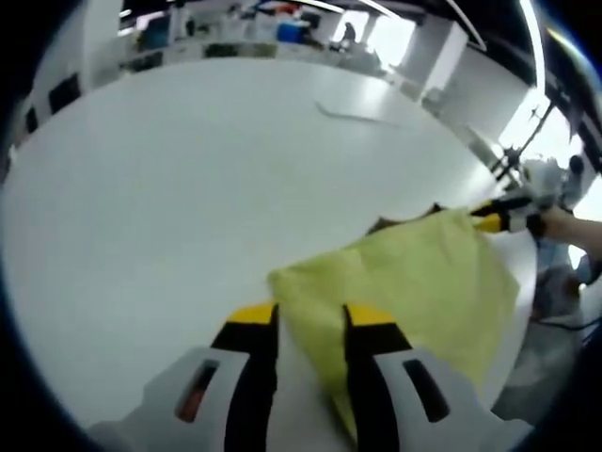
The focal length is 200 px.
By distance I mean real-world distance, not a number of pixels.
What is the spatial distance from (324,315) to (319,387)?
0.181 ft

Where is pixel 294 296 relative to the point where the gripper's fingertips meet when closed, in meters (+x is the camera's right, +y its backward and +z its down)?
(-0.007, -0.012, 0.004)

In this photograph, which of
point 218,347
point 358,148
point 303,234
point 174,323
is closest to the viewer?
point 218,347

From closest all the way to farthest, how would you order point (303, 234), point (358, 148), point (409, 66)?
1. point (303, 234)
2. point (358, 148)
3. point (409, 66)

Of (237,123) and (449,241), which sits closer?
(449,241)

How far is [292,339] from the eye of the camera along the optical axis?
12.1 cm

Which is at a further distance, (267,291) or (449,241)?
(449,241)

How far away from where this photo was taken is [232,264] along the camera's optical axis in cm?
14.3

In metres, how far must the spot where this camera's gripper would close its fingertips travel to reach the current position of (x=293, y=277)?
0.023

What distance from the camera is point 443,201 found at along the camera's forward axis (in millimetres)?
278

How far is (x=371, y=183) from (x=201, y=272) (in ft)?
0.708

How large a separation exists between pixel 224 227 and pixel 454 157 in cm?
61.3

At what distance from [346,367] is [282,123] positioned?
0.312 metres

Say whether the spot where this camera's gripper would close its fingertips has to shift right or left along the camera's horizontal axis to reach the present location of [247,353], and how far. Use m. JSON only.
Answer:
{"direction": "left", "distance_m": 0.021}

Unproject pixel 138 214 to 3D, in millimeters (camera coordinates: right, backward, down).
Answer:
(-161, -139, -6)

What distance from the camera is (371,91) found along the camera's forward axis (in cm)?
60.4

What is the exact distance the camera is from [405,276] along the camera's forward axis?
0.166m

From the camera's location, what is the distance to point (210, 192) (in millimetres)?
176

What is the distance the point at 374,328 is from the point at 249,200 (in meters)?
0.150

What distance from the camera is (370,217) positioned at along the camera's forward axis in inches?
8.21

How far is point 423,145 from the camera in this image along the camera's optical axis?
40.7cm

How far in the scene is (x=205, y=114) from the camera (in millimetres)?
258

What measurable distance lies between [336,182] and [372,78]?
39.90 inches

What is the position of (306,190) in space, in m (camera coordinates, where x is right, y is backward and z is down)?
(-0.002, -0.208, -0.031)

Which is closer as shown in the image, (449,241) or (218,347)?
(218,347)

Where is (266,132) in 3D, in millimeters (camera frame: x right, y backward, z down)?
(-58, -257, -124)

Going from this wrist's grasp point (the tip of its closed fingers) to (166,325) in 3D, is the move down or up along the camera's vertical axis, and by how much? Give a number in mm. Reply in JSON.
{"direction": "down", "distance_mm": 23}
